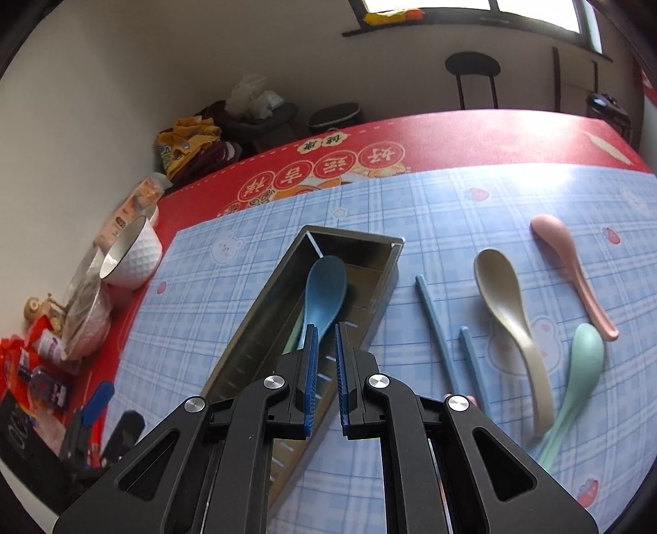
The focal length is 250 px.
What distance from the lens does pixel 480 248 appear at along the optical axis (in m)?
0.198

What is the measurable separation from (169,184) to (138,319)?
1.779 feet

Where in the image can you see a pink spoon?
(571, 267)

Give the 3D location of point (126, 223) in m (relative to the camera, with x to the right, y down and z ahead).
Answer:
(-0.564, -0.141, 0.552)

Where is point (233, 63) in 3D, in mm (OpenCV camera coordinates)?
(-420, -971, 820)

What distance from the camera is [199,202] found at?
0.481 m

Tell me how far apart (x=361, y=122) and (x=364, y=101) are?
16.4cm

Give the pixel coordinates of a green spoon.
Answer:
[578, 369]

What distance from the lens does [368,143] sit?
0.374 m

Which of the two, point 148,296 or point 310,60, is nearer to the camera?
point 148,296

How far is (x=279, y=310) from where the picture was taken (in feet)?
0.718

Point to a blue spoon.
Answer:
(323, 287)

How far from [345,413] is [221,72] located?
136.2cm

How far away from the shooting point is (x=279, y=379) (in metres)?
0.076

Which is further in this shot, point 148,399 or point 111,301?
point 111,301

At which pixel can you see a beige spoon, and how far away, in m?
(508, 307), 0.149 m

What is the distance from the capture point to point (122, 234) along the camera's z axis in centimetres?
40.9

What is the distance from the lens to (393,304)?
7.92 inches

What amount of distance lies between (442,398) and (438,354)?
3.3 centimetres

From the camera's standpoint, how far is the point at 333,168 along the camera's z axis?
36.1 centimetres

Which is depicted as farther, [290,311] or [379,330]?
[290,311]
